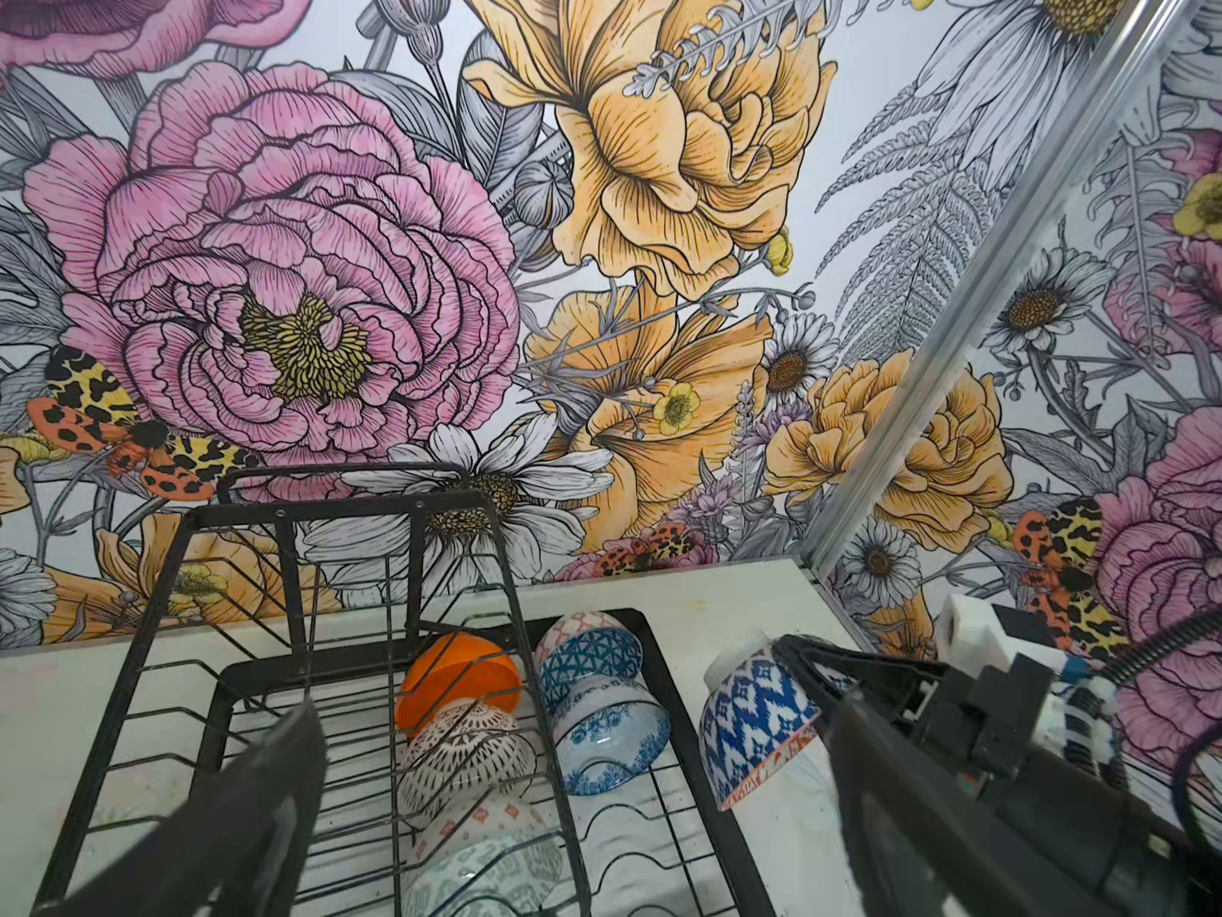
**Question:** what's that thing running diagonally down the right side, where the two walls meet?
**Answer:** a silvery metal corner strip

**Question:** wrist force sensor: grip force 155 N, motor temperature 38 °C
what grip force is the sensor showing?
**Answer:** the grip force reads 155 N.

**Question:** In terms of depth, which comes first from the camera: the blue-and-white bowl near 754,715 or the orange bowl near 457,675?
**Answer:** the blue-and-white bowl

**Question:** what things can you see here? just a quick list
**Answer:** bowls, black wire dish rack, robot gripper, floral wall panels, white tabletop

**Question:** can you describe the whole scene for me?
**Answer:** a black wire dish rack holding several colorful patterned bowls sits on a pale tabletop. on the right, a robot gripper is holding another bowl beside the rack. the walls behind are covered in big pink, orange and grey flowers with a few spotted butterflies or moths.

